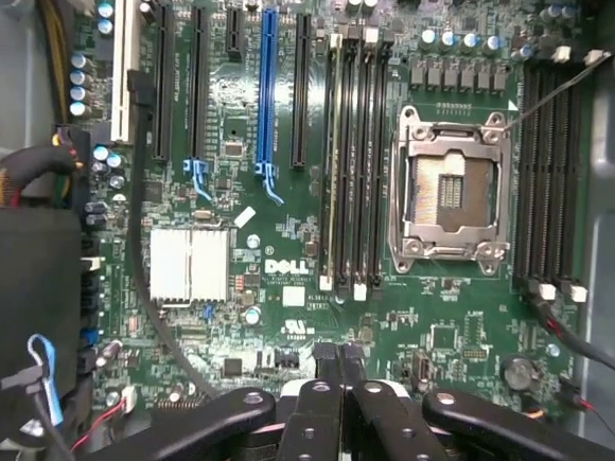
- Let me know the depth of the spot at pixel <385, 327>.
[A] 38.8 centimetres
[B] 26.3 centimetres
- B
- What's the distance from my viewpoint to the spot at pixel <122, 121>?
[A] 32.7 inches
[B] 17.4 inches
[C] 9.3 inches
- C
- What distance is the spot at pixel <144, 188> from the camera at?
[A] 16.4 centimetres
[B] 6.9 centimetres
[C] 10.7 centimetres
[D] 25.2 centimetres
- D
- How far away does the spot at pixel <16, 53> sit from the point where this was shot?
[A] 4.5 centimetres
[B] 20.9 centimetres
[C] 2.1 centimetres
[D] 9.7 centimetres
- B
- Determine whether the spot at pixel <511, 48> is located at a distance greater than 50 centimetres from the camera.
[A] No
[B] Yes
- A
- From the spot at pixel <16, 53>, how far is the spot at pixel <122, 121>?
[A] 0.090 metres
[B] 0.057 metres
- B
